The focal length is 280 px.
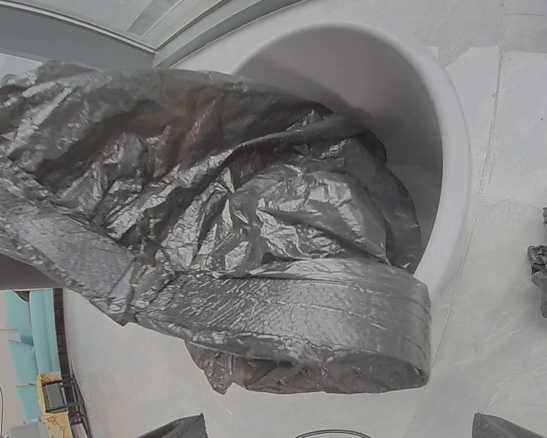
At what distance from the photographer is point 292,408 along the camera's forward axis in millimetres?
412

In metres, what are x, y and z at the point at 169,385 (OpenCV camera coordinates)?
(-0.331, 0.472, 0.734)

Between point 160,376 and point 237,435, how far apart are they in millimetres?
385

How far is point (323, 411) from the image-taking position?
1.208 ft

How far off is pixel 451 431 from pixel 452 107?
363 mm

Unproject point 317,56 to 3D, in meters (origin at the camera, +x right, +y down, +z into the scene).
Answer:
(0.025, -0.112, 0.184)

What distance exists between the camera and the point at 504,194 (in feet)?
0.832

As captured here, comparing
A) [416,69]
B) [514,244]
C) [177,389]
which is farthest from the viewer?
[177,389]

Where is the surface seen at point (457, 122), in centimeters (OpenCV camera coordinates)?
(7.0, -4.1, 9.6)

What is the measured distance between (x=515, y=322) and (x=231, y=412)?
0.571 metres

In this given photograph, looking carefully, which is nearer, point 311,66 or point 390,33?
point 390,33

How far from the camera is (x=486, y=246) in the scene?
10.15 inches

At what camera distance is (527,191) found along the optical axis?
0.770 ft

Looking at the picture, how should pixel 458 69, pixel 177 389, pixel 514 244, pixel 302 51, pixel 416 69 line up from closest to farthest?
pixel 416 69 → pixel 302 51 → pixel 514 244 → pixel 458 69 → pixel 177 389

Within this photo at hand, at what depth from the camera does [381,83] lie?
17.0 centimetres

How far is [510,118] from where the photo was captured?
0.259 metres

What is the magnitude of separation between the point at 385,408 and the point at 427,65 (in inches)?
15.23

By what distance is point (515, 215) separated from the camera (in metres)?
0.240

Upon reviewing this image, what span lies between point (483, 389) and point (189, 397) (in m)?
0.699

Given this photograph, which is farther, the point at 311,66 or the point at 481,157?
the point at 481,157

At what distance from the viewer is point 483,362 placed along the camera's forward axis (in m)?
0.231

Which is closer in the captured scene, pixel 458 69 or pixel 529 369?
pixel 529 369

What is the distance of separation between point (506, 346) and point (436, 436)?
5.99 inches
